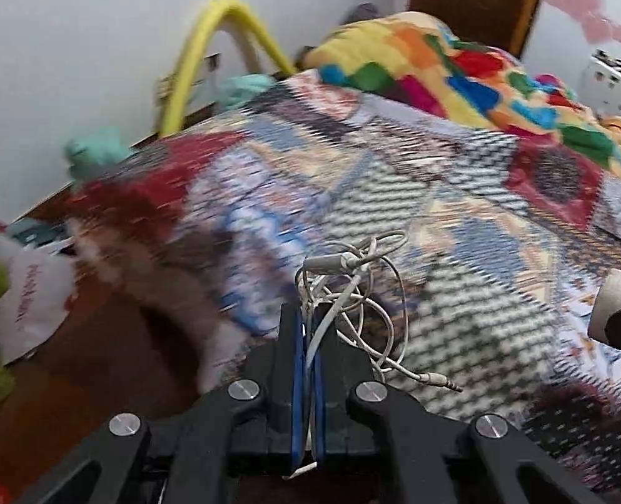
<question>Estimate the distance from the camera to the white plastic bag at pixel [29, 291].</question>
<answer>27.8 inches</answer>
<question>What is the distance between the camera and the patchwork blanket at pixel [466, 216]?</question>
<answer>22.2 inches</answer>
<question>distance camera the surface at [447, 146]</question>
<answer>28.2 inches</answer>
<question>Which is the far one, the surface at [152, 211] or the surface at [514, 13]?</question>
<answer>the surface at [514, 13]</answer>
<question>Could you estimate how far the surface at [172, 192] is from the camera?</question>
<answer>18.4 inches</answer>
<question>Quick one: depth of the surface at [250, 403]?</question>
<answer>3.1 inches</answer>
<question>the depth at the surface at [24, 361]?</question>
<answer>28.6 inches</answer>
